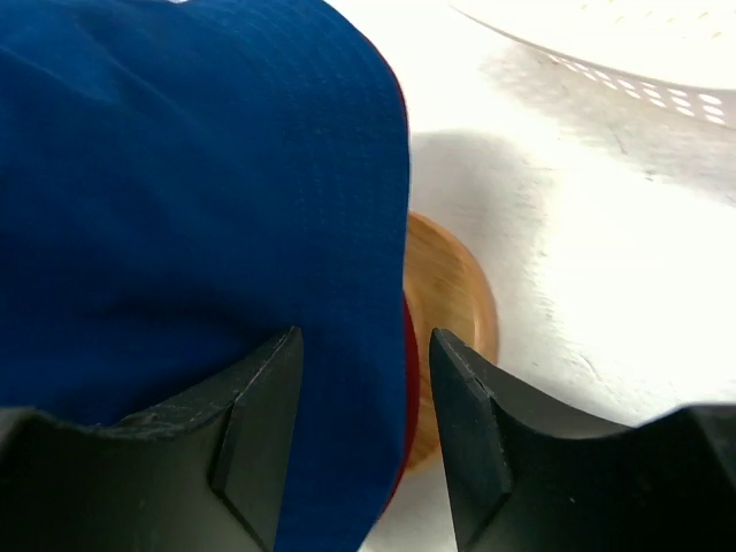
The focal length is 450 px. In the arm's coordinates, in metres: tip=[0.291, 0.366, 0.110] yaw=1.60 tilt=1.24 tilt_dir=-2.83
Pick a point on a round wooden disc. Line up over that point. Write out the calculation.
Round wooden disc: at (451, 309)
Spot straight below the gripper: (362, 332)
Error right in the picture ~ -0.008 m, ignoring height (the point only appears right of the landing spot because of the viewpoint)
Error up in the picture ~ 0.021 m
Picture right, in the arm's axes = (cos(yaw), sin(yaw)) = (cos(1.60), sin(1.60)) = (-0.029, 1.000)
Picture up, in the arm's axes = (-sin(yaw), cos(yaw)) = (-1.000, -0.029)
Move = error right * picture right + error up * picture up = -0.008 * (-0.029, 1.000) + 0.021 * (-1.000, -0.029) = (-0.021, -0.009) m
Goal = tip + move = (0.291, 0.366) + (-0.021, -0.009) = (0.270, 0.357) m
Distance to move = sqrt((-0.021)**2 + (-0.009)**2) = 0.023 m
Already lined up (within 0.02 m)? 0.023 >= 0.02, so no
